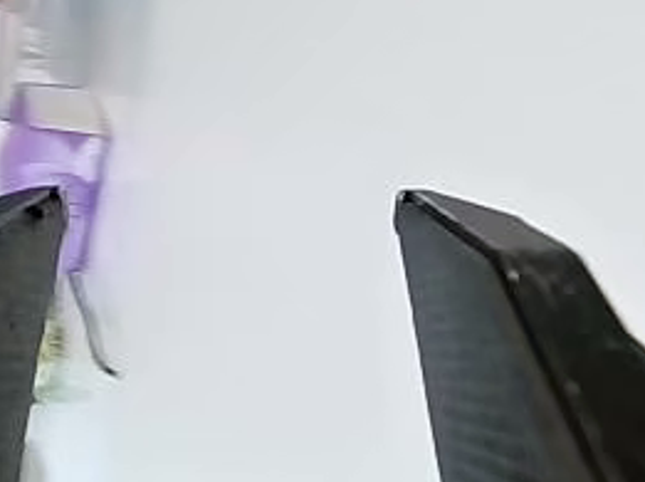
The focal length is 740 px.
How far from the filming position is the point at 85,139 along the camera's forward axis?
0.562 m

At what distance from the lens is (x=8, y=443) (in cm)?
8.2

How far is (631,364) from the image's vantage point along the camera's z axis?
6.4 cm

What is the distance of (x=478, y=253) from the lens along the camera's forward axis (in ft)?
0.245

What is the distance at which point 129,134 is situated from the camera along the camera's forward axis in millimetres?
548

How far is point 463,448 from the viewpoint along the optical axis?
8.2 centimetres
